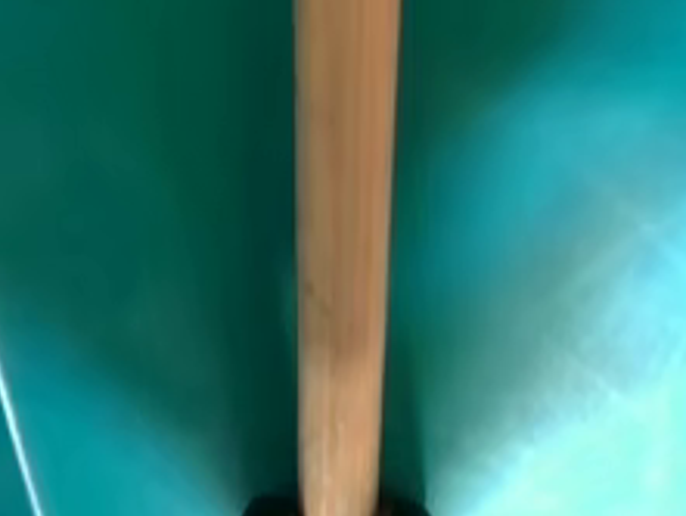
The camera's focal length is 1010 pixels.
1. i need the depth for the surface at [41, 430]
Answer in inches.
Approximately 3.8 in.
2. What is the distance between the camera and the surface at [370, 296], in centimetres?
Approximately 7.9 cm.
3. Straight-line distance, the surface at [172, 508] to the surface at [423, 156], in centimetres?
Approximately 4.6 cm.
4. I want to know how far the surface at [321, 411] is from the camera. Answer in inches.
Approximately 3.3 in.
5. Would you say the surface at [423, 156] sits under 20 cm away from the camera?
Yes.
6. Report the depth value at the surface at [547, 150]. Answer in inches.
Approximately 3.0 in.
